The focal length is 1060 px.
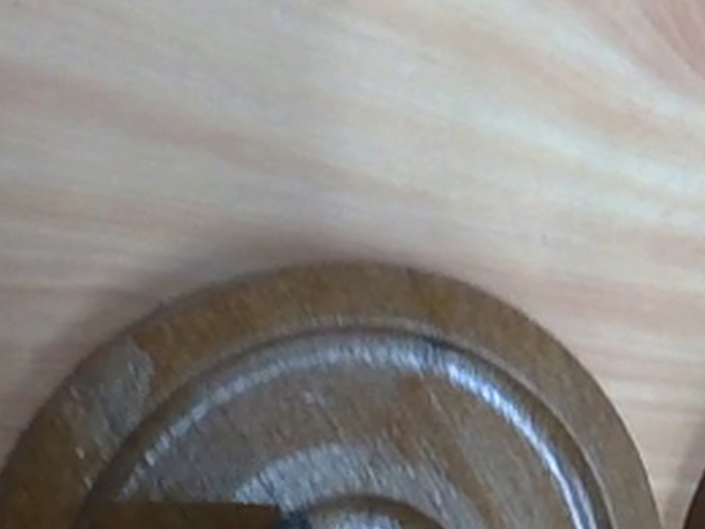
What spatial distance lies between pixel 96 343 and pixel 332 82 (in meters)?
0.053

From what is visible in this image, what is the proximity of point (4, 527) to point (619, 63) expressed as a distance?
12.4 cm

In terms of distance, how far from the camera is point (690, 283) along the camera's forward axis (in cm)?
18.8

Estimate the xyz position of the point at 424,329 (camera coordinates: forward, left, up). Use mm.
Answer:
(155, -10, -10)

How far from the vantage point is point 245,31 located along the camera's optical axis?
0.160m

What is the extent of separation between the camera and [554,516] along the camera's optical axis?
0.162m

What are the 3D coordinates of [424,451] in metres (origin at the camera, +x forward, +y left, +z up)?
(0.155, -0.011, -0.028)

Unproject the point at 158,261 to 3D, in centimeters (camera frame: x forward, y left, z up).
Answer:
(15.2, 2.8, 0.0)

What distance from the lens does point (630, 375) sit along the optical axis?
0.181 m

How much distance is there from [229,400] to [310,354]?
0.043ft

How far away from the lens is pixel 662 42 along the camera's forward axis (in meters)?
0.190

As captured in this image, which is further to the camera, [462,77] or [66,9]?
[462,77]

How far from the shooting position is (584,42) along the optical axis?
0.602 feet

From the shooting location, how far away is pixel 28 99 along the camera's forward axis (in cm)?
14.7

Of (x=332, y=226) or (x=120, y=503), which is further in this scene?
(x=332, y=226)

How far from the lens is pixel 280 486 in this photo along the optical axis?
146 mm

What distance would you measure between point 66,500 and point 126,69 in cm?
6.1

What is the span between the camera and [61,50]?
0.150 m

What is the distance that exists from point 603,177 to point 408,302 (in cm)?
4.9

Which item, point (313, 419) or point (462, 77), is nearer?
point (313, 419)
